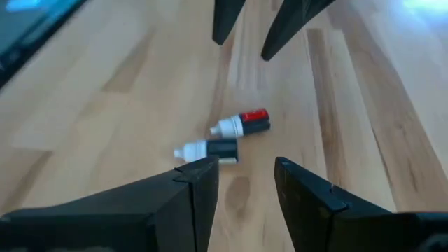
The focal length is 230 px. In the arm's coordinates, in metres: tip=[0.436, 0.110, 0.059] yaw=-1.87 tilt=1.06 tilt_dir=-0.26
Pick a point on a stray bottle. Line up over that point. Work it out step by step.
Stray bottle: pixel (246, 123)
Going straight down, the gripper lands at: (249, 210)
Offset right in the image ≈ 0.001 m
Offset up in the image ≈ 0.060 m
Image right, in the arm's axes = (cos(yaw), sin(yaw)) = (cos(-1.87), sin(-1.87)) = (-0.295, -0.956)
Image up, in the arm's axes = (-sin(yaw), cos(yaw)) = (0.956, -0.295)
Move = offset right × image right + offset up × image up = 0.001 × (-0.295, -0.956) + 0.060 × (0.956, -0.295) = (0.057, -0.019) m
New position = tip + move = (0.436, 0.110) + (0.057, -0.019) = (0.493, 0.091) m
Distance to move = √(0.057² + (-0.019)²) = 0.060 m
Lined up before moving (within 0.02 m)? 0.060 ≥ 0.02, so no
